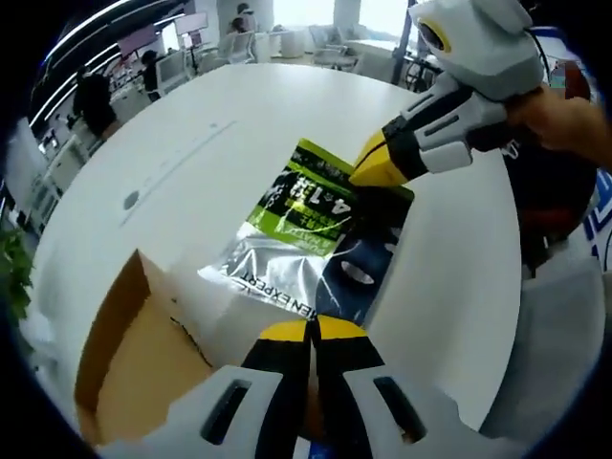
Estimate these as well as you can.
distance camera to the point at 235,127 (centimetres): 31.9
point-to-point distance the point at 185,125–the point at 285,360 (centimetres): 48.6
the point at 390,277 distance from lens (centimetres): 18.3
